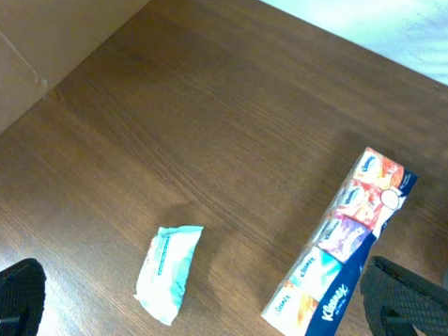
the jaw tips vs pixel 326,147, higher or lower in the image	lower
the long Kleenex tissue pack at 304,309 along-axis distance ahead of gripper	17.0 cm
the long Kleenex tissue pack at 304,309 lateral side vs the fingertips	right
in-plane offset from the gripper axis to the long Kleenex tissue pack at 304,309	10.3 cm right; 22.6 cm down
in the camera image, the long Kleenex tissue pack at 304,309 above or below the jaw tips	below
